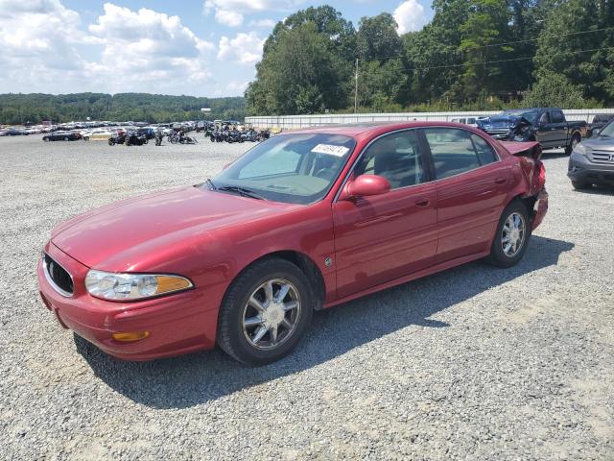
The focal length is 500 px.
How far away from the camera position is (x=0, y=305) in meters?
4.48

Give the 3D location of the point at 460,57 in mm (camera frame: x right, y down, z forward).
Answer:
(21335, -24144, 69375)

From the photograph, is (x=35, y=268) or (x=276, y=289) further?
(x=35, y=268)

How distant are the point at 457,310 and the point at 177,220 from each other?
2373 mm

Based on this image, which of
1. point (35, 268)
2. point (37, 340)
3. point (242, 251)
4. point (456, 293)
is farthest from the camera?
point (35, 268)

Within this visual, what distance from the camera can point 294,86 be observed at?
77.1 m

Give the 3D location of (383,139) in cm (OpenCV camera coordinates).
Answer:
(63, -75, 411)

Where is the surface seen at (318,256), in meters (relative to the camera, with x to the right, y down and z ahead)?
(0.08, 0.19, 3.50)

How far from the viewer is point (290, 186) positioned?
3.91m

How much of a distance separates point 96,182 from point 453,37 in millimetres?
67659

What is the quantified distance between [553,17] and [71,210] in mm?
59123

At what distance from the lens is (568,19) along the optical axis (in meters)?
50.4

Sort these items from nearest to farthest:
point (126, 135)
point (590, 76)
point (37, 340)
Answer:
point (37, 340) → point (126, 135) → point (590, 76)

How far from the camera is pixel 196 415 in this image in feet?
9.26

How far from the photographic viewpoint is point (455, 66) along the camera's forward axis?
70000 millimetres

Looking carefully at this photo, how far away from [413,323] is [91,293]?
2361 mm

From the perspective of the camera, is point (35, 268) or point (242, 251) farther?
point (35, 268)

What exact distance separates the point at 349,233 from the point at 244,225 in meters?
0.83

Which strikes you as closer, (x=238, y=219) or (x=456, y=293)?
(x=238, y=219)

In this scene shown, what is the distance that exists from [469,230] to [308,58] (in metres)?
77.5

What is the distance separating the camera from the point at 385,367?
328cm

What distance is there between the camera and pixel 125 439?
2.62m

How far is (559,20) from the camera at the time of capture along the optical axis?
51.6 metres
